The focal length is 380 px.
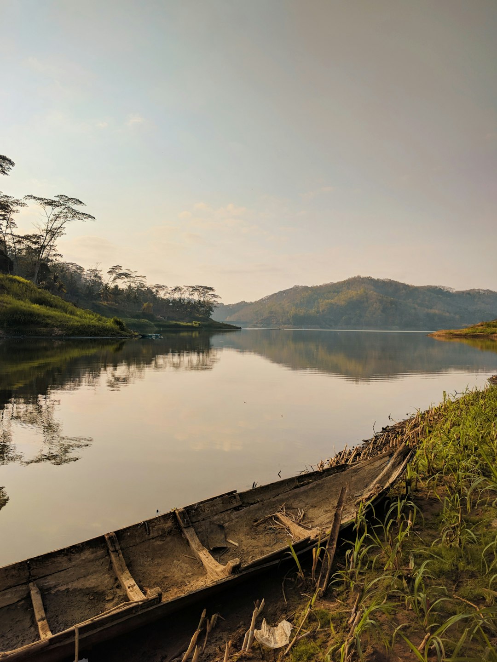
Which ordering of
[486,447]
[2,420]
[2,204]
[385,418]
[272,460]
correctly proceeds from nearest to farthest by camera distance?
[486,447]
[272,460]
[2,420]
[385,418]
[2,204]

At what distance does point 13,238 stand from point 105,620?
262 ft

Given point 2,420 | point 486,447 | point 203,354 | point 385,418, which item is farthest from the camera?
point 203,354

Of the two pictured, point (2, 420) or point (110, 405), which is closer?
point (2, 420)

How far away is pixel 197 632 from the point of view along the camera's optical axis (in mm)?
3469

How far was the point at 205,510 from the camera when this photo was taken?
17.6 feet

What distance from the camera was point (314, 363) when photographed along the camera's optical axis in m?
32.6

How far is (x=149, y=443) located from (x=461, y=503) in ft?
24.6

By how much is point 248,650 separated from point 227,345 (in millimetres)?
52408

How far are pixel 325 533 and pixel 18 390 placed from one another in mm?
15632

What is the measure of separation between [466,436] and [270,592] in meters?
6.11

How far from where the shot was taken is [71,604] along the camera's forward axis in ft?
12.5

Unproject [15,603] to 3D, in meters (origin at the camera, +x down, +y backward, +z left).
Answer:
(2.62, -3.66, 2.23)

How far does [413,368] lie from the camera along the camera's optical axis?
29.5m

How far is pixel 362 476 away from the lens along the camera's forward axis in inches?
271

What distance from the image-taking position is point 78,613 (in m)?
3.71

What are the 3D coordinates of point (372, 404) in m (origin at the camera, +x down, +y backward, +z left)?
(3.12, -16.16, -5.26)

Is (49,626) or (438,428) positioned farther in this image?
(438,428)

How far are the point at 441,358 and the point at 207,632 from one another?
123 ft

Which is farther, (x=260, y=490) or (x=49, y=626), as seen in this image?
(x=260, y=490)

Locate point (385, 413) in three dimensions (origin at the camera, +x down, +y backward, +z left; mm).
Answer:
(3182, -14812, -5303)

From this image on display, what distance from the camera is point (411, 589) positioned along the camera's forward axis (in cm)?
415

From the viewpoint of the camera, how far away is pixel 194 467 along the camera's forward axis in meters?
8.83
